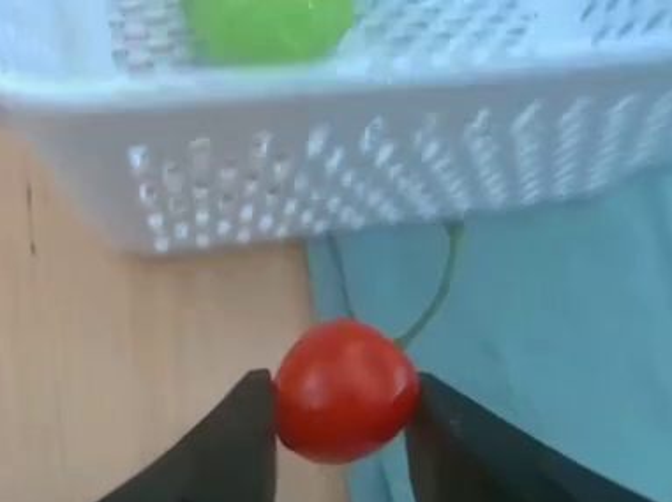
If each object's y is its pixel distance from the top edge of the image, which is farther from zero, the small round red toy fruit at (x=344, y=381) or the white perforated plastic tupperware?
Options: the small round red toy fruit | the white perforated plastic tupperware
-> the small round red toy fruit
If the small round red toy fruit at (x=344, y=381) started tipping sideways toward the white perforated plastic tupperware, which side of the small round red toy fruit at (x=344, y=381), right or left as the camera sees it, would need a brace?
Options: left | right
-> right
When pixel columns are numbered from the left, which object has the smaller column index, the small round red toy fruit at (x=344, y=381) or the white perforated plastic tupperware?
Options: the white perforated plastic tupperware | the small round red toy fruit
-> the small round red toy fruit
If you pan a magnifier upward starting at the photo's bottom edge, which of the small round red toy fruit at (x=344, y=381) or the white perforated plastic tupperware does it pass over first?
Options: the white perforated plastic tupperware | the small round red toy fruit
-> the small round red toy fruit
